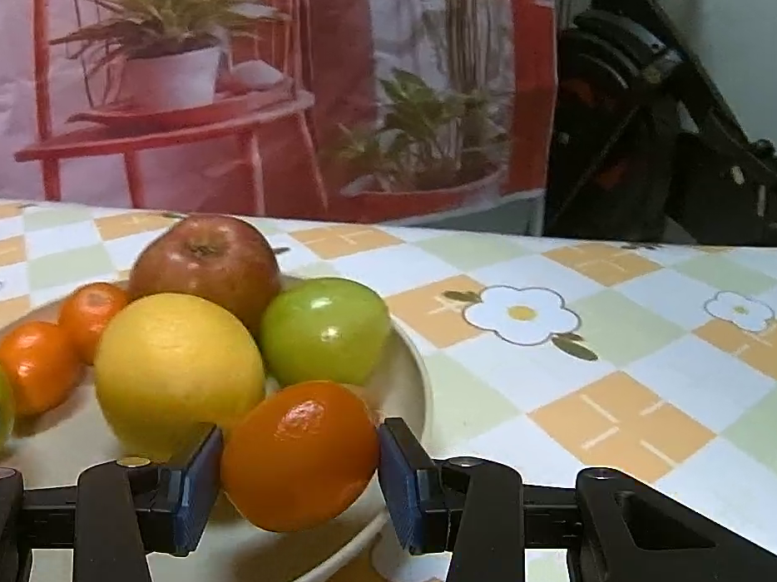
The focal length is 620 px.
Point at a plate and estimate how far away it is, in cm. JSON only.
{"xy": [238, 564], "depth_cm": 16.8}
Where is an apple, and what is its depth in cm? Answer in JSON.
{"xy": [215, 257], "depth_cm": 23.5}
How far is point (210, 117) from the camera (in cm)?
89.8
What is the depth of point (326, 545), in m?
0.169
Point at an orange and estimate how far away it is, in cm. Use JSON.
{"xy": [303, 452], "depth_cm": 12.5}
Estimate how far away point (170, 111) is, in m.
0.873
